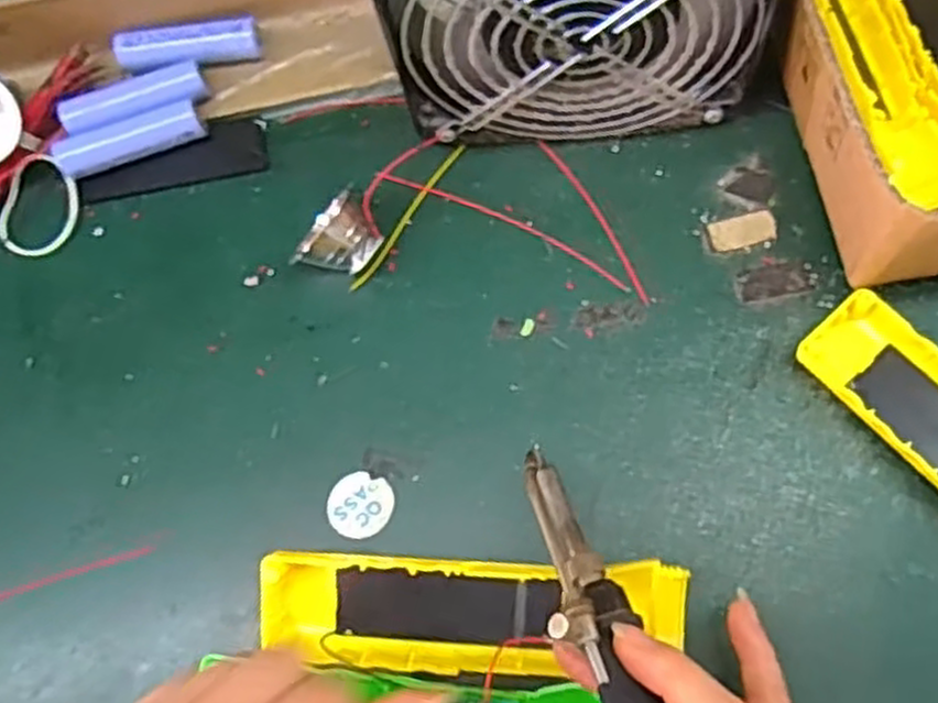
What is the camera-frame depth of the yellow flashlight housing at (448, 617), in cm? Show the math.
Opposite edges: (258, 614), (685, 622)
Actual size across the view: about 16.7 cm
Size in the image = sqrt((685 - 258)^2 + (622 - 614)^2) = 427 px
Focal length: about 850 px
Distance = focal length * actual size / size in the image = 850 * 16.7 / 427 = 33.2 cm
